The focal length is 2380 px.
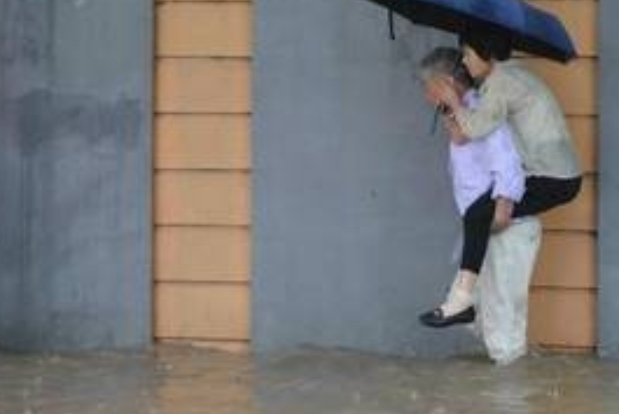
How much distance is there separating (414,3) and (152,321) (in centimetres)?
213

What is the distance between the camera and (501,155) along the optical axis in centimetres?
1081

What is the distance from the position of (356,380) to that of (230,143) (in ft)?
5.20

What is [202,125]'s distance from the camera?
11708 millimetres

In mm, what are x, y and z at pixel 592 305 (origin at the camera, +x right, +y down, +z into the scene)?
(1346, 468, 11307)

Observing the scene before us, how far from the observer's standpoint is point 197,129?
11.7 metres

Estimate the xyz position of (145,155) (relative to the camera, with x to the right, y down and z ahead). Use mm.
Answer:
(-800, -252, 11716)

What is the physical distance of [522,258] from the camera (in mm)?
10915

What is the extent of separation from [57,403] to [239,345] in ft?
5.74

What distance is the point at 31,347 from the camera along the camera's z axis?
11804 millimetres

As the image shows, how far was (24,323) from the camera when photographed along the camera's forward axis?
11812mm

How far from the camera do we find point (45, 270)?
11.8 metres

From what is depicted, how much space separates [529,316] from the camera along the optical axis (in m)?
11.3

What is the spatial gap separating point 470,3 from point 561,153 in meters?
0.90

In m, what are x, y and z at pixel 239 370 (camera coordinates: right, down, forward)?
(-0.32, 0.75, 11.03)

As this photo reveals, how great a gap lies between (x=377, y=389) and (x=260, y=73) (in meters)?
1.96

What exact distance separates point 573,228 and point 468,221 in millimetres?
721

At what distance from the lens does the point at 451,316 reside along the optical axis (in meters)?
10.8
